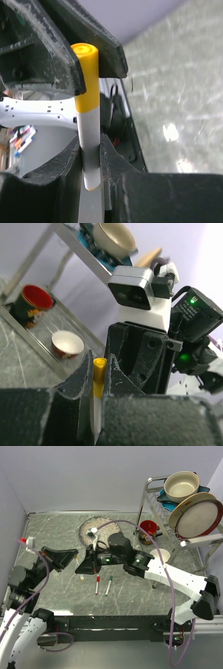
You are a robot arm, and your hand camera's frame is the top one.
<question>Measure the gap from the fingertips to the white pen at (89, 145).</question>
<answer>1.2 inches</answer>
